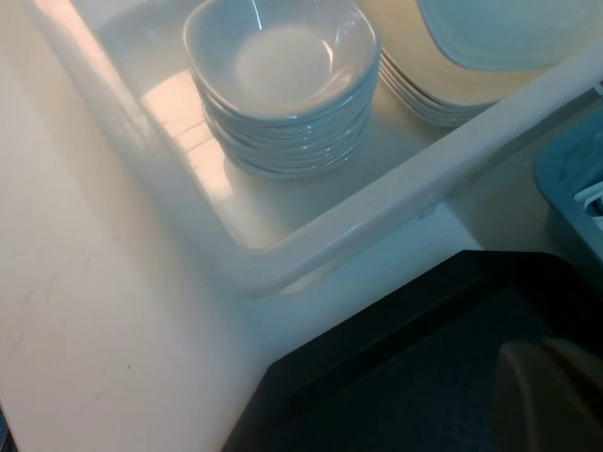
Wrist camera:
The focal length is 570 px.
Q1. What's nearer the camera in this picture, point (407,331) or point (86,131)?
A1. Point (407,331).

Q2. which is nearer, point (361,232) or point (263,96)
A2. Point (361,232).

Q3. Distance of point (154,19) from camera < 100 centimeters? Write 1 for yes and 0 for no.
A3. 1

